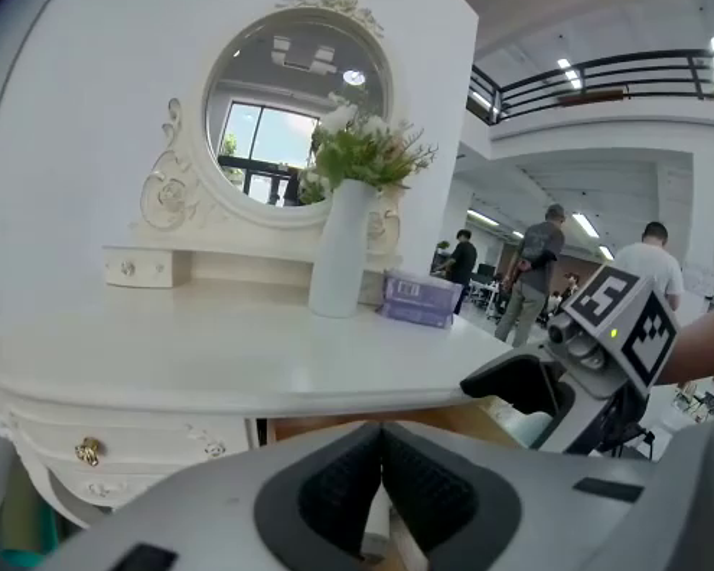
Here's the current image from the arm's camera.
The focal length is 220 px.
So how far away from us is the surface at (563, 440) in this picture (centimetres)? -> About 9.1 cm from the camera.
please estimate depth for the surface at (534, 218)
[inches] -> The camera is 146.8 in from the surface at (534, 218).
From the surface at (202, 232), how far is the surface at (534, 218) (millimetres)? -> It comes to 5419 mm.
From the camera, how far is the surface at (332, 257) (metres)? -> Close to 0.371 m.
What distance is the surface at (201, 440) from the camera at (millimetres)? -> Looks like 175 mm.
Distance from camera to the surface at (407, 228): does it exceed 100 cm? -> no
